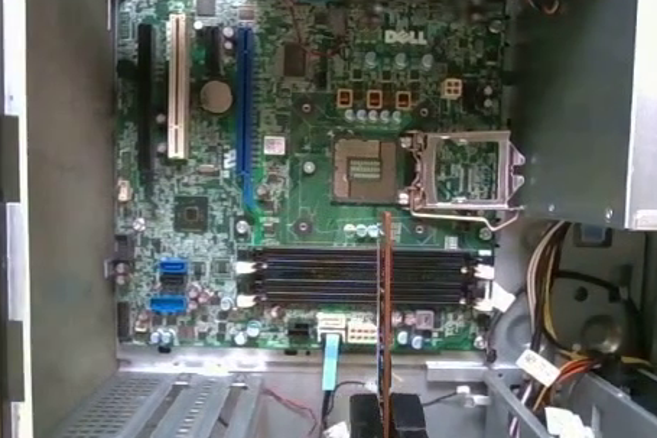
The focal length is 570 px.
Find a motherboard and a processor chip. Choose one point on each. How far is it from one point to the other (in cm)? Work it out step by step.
Motherboard: at (286, 114), depth ~ 36.2 cm
Processor chip: at (363, 162), depth ~ 36.5 cm
Offset across the image ~ 5.7 cm
Depth offset = 36.5 - 36.2 = 0.3 cm
Straight-line distance = sqrt(offset across the image**2 + depth offset**2) = sqrt(5.7**2 + 0.3**2) = 5.7 cm
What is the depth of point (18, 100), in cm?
20.9
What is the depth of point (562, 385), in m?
0.355
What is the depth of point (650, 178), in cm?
22.8
